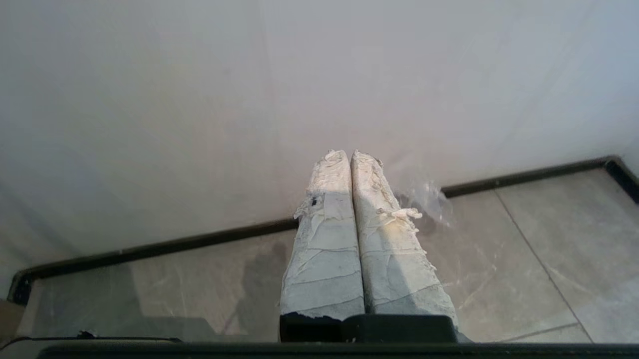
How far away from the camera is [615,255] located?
2.571ft

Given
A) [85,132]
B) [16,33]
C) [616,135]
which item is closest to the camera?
[16,33]

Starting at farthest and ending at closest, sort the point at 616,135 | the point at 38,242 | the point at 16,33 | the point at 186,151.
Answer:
the point at 616,135 → the point at 38,242 → the point at 186,151 → the point at 16,33

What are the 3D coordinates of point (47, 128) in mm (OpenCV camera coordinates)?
(-403, -79, 474)

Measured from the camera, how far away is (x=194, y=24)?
0.41 meters

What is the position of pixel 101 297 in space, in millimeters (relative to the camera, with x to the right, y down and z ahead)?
(-508, 270, 745)

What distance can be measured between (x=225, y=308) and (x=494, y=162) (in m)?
0.74

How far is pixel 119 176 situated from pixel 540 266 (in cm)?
93.5

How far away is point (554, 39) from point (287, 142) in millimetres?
492

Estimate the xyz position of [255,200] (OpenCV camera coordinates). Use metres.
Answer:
(-0.147, 0.042, 0.735)

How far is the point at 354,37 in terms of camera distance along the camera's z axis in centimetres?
46.6

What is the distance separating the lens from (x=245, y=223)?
806 millimetres

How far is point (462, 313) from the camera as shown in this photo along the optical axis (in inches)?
28.05

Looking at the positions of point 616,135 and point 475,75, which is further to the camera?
point 616,135

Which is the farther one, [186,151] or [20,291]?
[20,291]

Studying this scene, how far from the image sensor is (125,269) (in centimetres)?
78.7

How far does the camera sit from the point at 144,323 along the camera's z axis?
709 mm

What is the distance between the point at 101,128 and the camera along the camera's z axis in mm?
495

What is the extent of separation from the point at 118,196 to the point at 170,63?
32.8 centimetres

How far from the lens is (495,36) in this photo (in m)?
0.51

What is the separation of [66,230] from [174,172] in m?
0.29

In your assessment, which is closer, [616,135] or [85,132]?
[85,132]

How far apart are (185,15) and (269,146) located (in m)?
0.26
